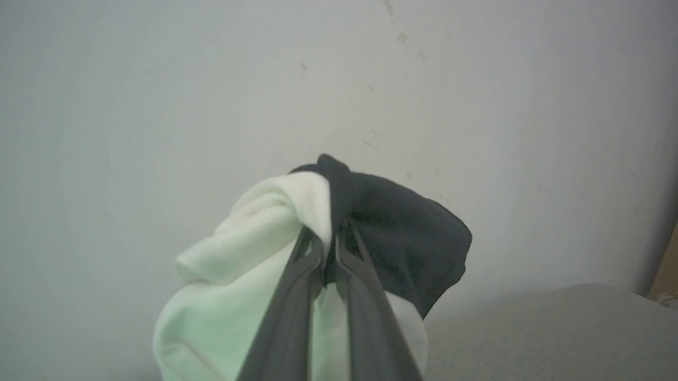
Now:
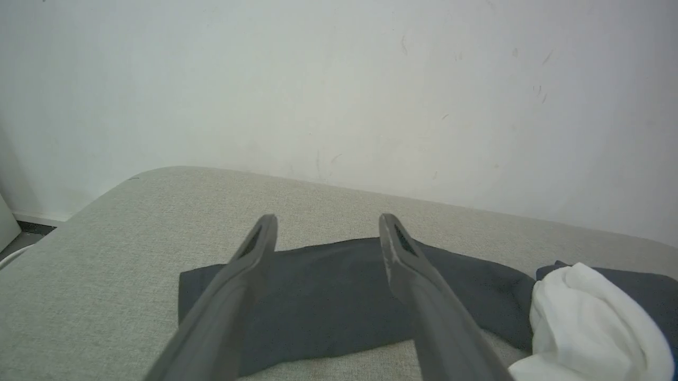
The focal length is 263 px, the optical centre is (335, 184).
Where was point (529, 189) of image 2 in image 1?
[475, 279]
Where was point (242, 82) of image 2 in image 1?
[153, 264]
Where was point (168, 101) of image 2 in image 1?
[65, 303]
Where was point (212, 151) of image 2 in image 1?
[128, 344]
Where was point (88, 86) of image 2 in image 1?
out of view
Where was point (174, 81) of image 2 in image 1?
[69, 281]
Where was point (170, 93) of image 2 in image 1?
[66, 295]
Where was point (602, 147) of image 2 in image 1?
[521, 224]
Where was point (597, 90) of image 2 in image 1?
[498, 182]
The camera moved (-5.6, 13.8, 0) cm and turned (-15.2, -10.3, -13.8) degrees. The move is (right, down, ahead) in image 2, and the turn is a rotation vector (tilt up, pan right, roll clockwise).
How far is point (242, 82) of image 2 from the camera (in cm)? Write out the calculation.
Match in image 1: (153, 264)
Lens distortion: small
Corrected for the turn = (153, 264) rotated by (15.2, 10.3, 13.8) degrees = (215, 154)
Shift in y = 154 − 82 = 72 px
Pixels from centre = 154 − 184 = -30 px
Depth = (focal length × move down − pixels from centre × move ahead) ÷ shift = (263 × 13.8 − (-30) × 0) ÷ 72 = (3629.4 − 0) ÷ 72 = 3629.4 ÷ 72 = 50.4 cm
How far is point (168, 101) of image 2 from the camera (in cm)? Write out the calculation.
Match in image 1: (65, 303)
Lens distortion: too large to triangulate
Depth by eye ≈ 51.9 cm
